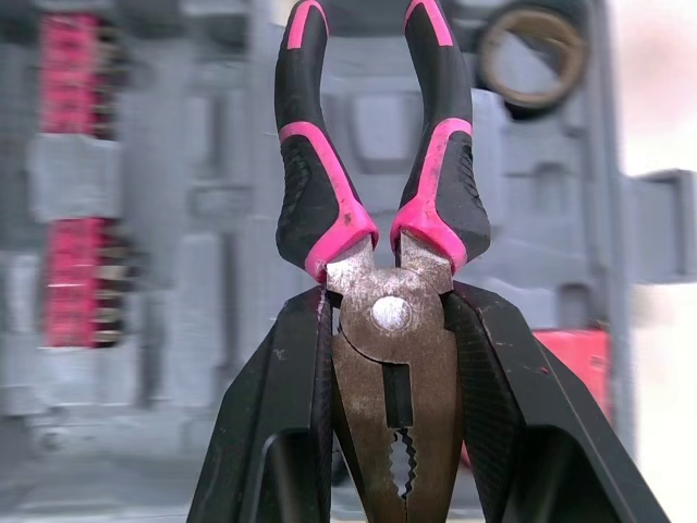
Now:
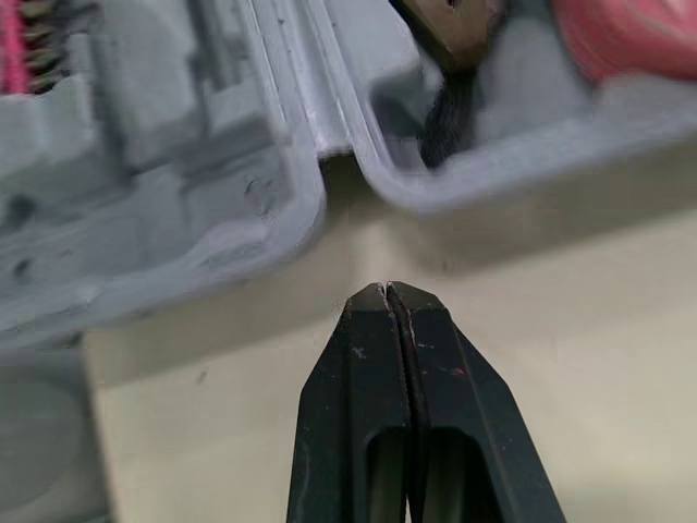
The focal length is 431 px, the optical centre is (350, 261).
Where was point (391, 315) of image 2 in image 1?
on the gripper
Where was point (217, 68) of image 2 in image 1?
[237, 359]
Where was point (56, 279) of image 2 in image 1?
[82, 466]
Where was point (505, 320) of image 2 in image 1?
out of view
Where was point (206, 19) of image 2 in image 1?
[237, 317]
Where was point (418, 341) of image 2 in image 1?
on the gripper
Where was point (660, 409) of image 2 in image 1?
out of view
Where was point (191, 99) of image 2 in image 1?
[215, 386]
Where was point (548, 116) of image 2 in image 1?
hidden
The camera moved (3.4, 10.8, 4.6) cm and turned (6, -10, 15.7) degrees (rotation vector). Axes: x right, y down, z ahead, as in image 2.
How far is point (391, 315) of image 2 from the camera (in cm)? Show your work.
Same point in image 1: it moves with the camera, so can't triangulate
Depth by eye ≈ 8.0 cm
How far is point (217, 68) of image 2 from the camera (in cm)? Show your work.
Same point in image 1: (237, 359)
Lens distortion: small
Corrected for the turn = (237, 359) rotated by (-6, 10, -15.7) degrees = (348, 422)
Disparity in y = 422 - 68 = 354 px
Pixels from centre = 422 - 261 = 161 px
Depth = (focal length × move down - pixels from centre × move ahead) / disparity = (431 × 10.8 - 161 × 4.6) / 354 = (4654.8 - 740.6) / 354 = 3914.2 / 354 = 11.1 cm
